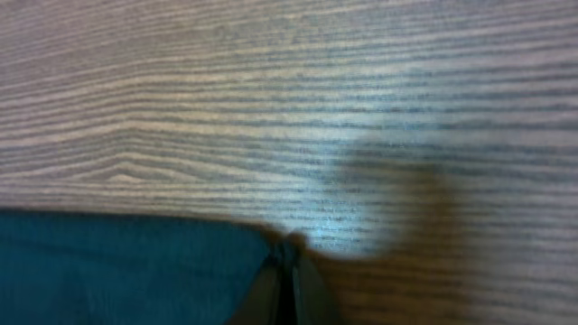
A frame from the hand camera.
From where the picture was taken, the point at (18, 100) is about 150 mm away.
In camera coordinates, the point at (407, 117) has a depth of 93 mm.
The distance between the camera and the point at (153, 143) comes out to 121 mm.
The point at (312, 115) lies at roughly 103 mm from the camera.
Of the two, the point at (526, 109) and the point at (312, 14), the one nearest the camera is the point at (526, 109).
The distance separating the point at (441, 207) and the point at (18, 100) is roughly 200 mm.
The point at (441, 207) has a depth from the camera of 88 mm.
